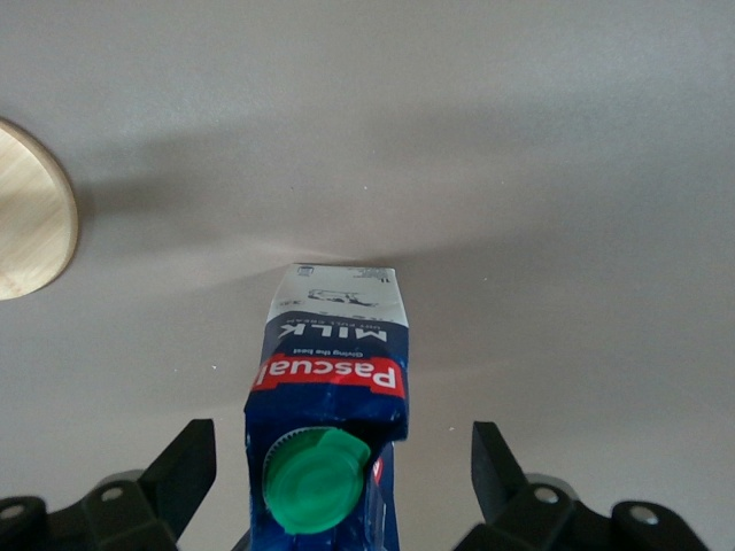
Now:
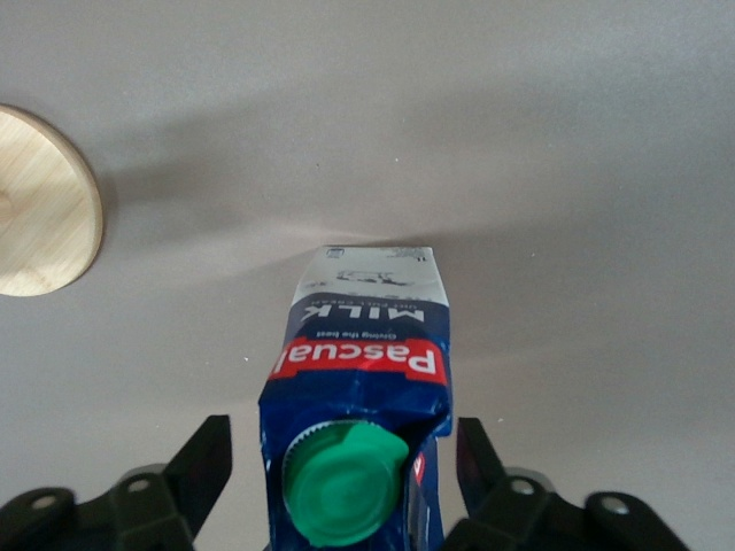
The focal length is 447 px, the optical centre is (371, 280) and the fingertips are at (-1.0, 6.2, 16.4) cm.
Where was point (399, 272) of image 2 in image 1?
[364, 293]
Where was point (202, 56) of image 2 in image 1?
[187, 81]
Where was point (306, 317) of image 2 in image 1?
[282, 334]
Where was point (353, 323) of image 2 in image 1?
[325, 341]
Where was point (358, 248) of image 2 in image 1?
[327, 267]
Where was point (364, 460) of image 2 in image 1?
[334, 461]
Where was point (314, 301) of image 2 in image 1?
[289, 319]
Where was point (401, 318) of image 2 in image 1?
[366, 338]
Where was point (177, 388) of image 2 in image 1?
[144, 393]
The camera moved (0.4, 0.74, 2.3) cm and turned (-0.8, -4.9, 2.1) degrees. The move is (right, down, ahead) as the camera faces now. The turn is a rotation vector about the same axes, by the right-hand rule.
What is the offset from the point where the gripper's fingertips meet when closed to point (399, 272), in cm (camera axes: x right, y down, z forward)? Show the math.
In image 1: (364, 293)
Lens distortion: small
Corrected for the turn = (364, 293) rotated by (0.8, 4.9, -2.1) degrees = (403, 286)
Shift in y = 286 - 272 = 14 px
Pixels from centre = 286 - 280 = 6 px
Depth = (focal length · move down - pixels from centre · move ahead) / shift = (447 · 0.74 - 6 · 2.3) / 14 = (330.78 - 13.8) / 14 = 316.98 / 14 = 22.6 cm
Right of the camera = (x - centre x) · depth / focal length = (399 - 371) · 22.6 / 447 = 1.4 cm
Down from the camera = (y - centre y) · depth / focal length = (272 - 280) · 22.6 / 447 = -0.4 cm
From the fingertips = (right, down, depth) - fingertips = (1.4, -0.4, 22.6) - (-1.0, 6.2, 16.4) = (2.4, -6.6, 6.2) cm
If I closed now, would that point be between the fingertips? no
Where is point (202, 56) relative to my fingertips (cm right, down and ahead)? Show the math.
In image 1: (187, 81)
Lens distortion: small
Corrected for the turn = (187, 81) rotated by (0.8, 4.9, -2.1) degrees = (222, 86)
Shift in y = 86 - 56 = 30 px
Pixels from centre = 86 - 280 = -194 px
Depth = (focal length · move down - pixels from centre · move ahead) / shift = (447 · 0.74 - (-194) · 2.3) / 30 = (330.78 - (-446.2)) / 30 = 776.98 / 30 = 25.9 cm
Right of the camera ≈ -9.9 cm
Down from the camera ≈ -13.1 cm
From the fingertips = (right, down, depth) - fingertips = (-9.9, -13.1, 25.9) - (-1.0, 6.2, 16.4) = (-8.9, -19.3, 9.5) cm
If I closed now, would that point be between the fingertips? no
